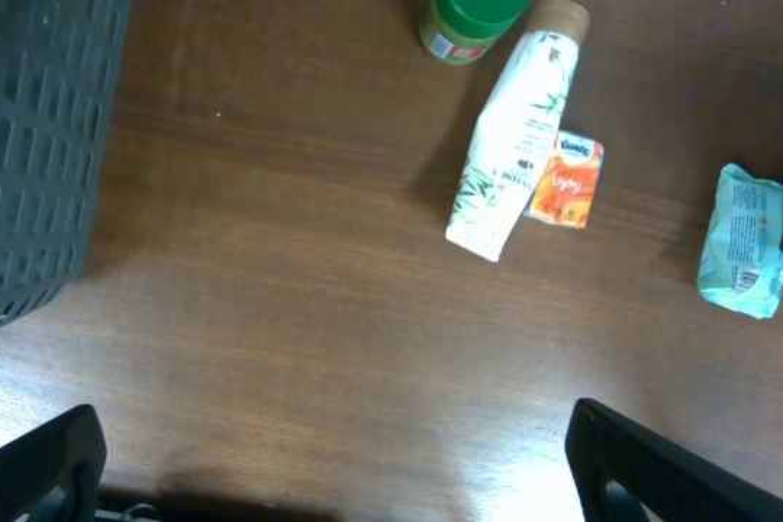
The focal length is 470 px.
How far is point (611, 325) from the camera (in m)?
0.434
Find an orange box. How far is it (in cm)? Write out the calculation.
Pixel: (564, 193)
Endpoints: (554, 223), (583, 138)
Span in pixels = √((583 - 554)² + (223 - 138)²) = 90 px
Physical span ≈ 7.7 cm
Distance from the camera = focal length × physical span / span in pixels = 470 × 7.7 / 90 = 40.2 cm
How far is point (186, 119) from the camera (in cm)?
40.9
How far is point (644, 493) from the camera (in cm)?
7.2
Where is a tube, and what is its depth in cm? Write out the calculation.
Pixel: (514, 142)
Endpoints: (483, 111), (554, 140)
Span in pixels = √((554 - 483)² + (140 - 111)²) = 77 px
Physical span ≈ 6.3 cm
Distance from the camera = focal length × physical span / span in pixels = 470 × 6.3 / 77 = 38.5 cm
